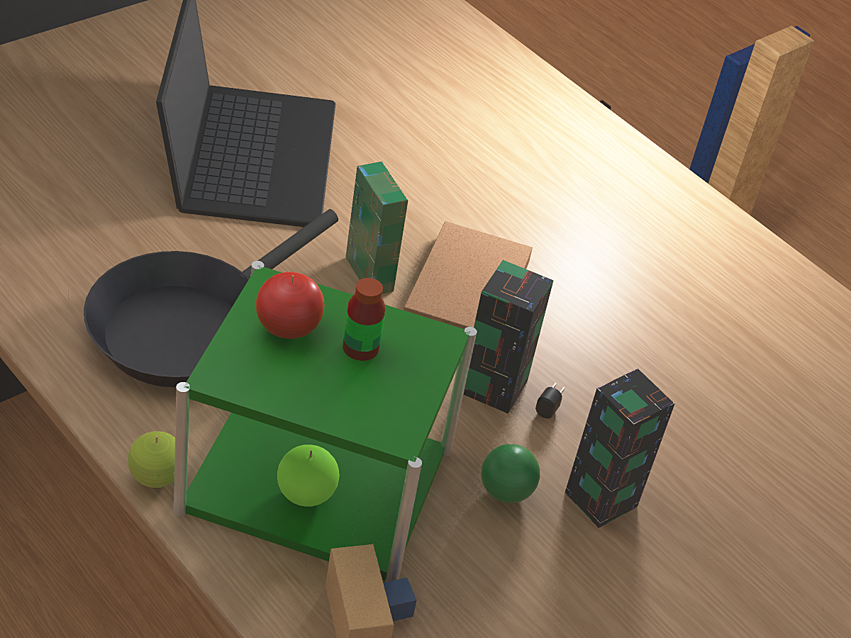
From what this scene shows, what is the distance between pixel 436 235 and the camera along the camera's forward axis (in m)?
2.242

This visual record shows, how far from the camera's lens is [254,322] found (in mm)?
1749

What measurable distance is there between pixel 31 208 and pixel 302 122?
1.495 feet

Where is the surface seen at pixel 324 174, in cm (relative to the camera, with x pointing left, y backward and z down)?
(15.4, -229.2, -22.0)

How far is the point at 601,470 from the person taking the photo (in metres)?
1.830

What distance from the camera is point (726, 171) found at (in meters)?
3.212

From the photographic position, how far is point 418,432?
1659mm

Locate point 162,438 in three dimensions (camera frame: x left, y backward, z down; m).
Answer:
(0.317, -1.810, 0.144)

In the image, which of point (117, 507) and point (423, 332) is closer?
point (423, 332)

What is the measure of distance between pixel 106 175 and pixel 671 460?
934mm

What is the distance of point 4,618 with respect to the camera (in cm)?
262.8

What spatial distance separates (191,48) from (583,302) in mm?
706

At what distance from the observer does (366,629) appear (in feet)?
5.386

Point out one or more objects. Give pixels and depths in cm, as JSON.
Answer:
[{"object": "bottle", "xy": [364, 320], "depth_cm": 168.2}, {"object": "plug", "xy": [549, 402], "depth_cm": 197.8}]

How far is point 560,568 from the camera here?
1827 mm

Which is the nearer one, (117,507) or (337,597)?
(337,597)

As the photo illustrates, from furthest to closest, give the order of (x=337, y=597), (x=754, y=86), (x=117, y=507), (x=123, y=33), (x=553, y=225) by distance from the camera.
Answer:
1. (x=754, y=86)
2. (x=117, y=507)
3. (x=123, y=33)
4. (x=553, y=225)
5. (x=337, y=597)

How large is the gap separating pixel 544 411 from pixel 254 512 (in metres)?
0.422
